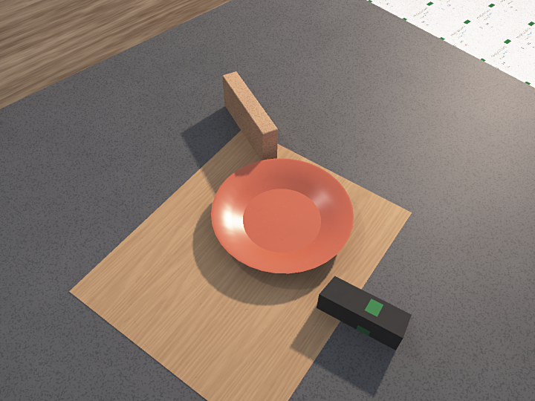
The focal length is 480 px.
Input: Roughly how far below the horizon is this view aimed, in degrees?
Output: 52
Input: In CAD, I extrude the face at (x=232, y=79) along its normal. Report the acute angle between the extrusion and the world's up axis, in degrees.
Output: 0
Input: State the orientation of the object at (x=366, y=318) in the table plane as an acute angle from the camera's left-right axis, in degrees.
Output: 31
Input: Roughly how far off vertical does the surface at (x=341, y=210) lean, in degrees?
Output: 62
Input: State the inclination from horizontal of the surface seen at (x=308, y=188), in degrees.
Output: 26
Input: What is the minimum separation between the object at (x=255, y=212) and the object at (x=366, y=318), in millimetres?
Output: 20
